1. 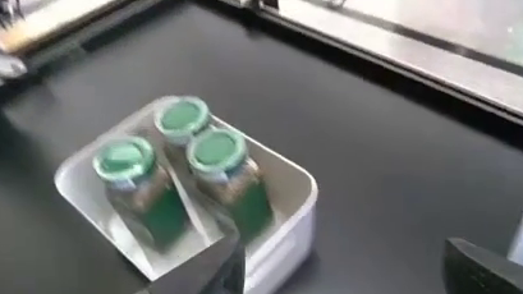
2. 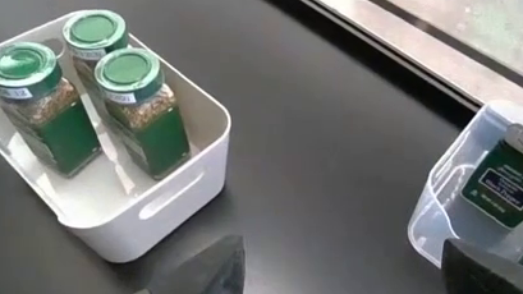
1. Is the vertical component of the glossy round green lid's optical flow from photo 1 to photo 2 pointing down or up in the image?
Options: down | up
up
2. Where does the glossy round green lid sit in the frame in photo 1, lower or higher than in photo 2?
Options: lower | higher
lower
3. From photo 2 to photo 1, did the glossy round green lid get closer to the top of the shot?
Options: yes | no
no
